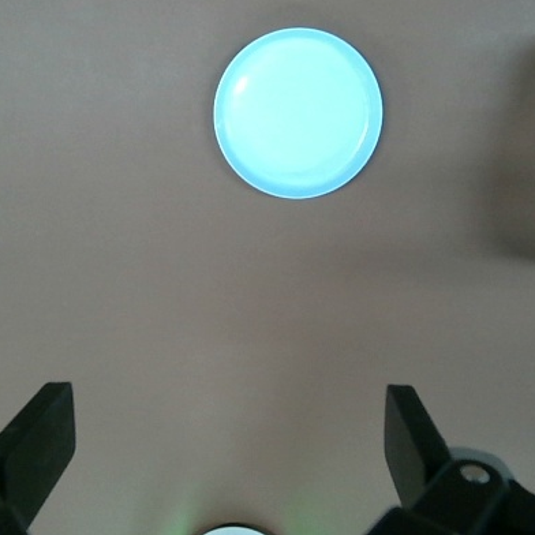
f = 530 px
- the light blue plate breadth: 0.184 m.
- the light blue plate z distance from camera: 0.588 m.
